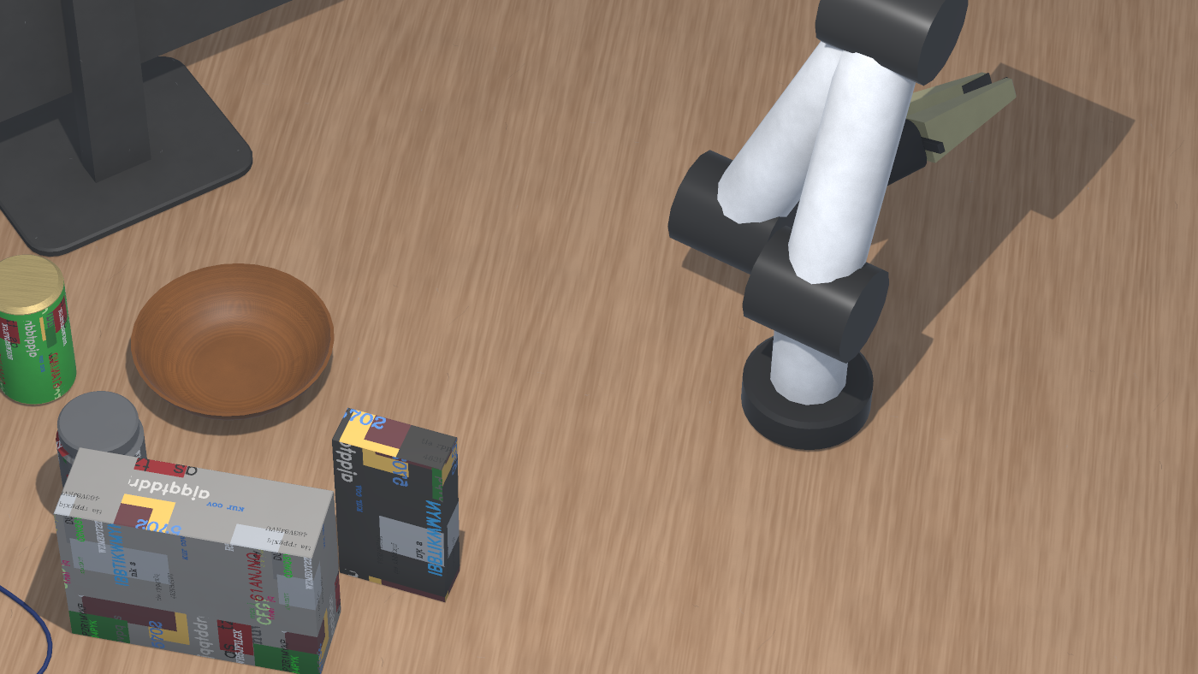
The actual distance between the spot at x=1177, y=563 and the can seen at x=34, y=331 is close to 0.9 meters.
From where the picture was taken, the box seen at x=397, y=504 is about 2.8 meters away.
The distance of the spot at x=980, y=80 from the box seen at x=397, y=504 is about 0.7 meters.
